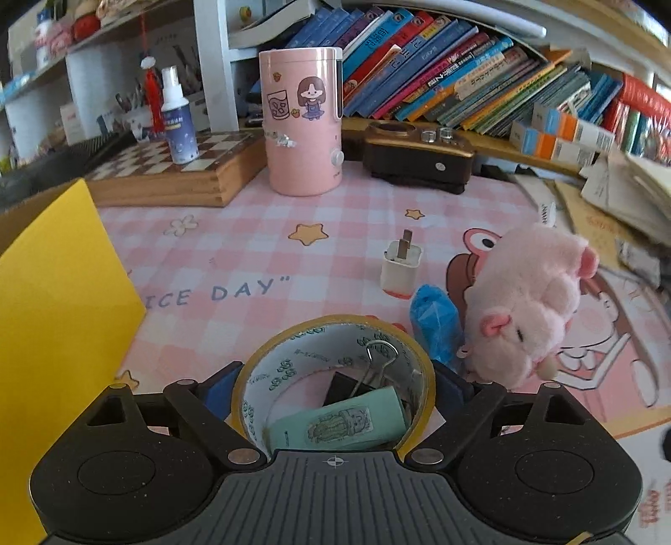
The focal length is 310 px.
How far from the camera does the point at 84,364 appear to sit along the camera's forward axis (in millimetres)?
142

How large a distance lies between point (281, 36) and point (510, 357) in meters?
0.506

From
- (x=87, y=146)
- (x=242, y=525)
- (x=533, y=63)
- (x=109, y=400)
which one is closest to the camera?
(x=242, y=525)

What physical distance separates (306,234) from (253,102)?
0.290 m

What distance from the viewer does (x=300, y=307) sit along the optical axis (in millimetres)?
220

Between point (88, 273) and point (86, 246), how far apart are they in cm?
1.7

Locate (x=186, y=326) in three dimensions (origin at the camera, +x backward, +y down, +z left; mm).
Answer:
(-207, 27, 109)

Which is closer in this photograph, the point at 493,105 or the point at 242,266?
the point at 242,266

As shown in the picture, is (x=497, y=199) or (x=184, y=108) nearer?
(x=184, y=108)

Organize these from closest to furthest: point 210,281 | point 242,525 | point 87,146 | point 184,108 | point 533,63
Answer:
point 242,525
point 210,281
point 184,108
point 533,63
point 87,146

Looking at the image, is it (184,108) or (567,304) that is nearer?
(567,304)

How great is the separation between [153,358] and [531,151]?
1.727 feet

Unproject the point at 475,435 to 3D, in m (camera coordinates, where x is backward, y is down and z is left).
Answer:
(-0.067, 0.037, -0.035)

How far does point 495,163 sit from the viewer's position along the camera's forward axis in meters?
0.392

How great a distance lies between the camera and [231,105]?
0.383 m

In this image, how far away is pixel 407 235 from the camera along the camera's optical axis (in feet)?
0.703

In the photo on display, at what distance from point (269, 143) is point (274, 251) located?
132 millimetres

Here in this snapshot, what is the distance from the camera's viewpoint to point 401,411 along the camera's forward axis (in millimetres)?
117

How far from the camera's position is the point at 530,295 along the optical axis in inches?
5.83

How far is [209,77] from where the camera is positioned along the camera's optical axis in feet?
1.127

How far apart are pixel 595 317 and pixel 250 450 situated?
11.26 inches

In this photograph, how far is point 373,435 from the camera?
0.112m

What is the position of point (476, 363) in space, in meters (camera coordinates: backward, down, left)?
(-0.159, 0.042, -0.078)
